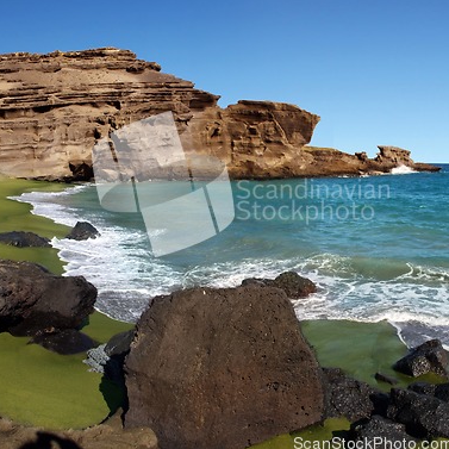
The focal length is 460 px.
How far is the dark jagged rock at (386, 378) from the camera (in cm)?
618.6
